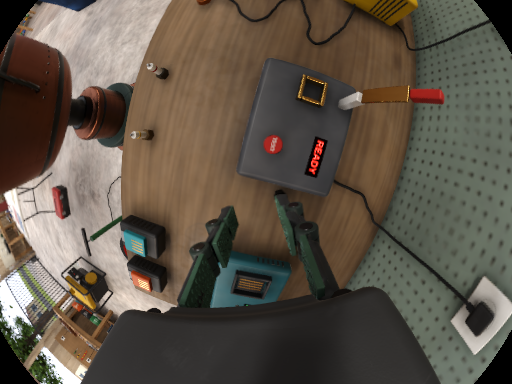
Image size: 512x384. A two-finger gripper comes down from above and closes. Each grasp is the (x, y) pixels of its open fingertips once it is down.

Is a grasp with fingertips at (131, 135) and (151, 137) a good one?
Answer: Yes

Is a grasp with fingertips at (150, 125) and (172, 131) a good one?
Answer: No

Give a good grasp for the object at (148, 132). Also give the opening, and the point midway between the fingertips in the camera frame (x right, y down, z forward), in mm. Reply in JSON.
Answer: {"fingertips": [[133, 146], [150, 123]], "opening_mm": 59, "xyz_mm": [-216, -107, 271]}

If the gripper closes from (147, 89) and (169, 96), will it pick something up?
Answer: No

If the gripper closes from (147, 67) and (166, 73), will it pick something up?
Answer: Yes

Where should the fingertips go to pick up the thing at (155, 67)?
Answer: [[145, 80], [168, 59]]

